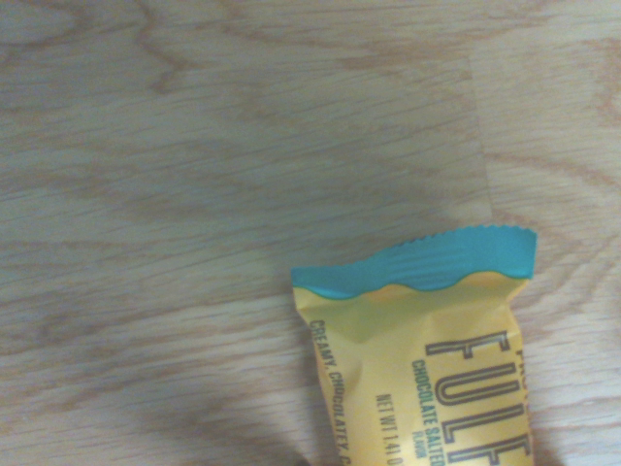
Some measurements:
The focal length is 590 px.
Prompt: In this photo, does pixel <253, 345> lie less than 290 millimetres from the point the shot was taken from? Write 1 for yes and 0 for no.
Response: 1

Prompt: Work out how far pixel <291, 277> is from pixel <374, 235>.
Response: 24 millimetres

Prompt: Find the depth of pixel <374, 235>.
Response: 155 millimetres

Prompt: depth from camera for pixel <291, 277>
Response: 154 millimetres

